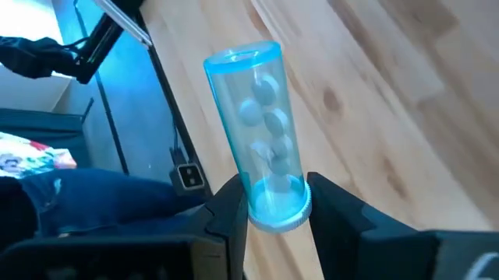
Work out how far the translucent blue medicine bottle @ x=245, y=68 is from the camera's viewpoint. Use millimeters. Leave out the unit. 75
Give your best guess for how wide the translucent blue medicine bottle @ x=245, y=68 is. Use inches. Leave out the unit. 0.9
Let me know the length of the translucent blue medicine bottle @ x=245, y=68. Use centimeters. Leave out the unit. 6.6
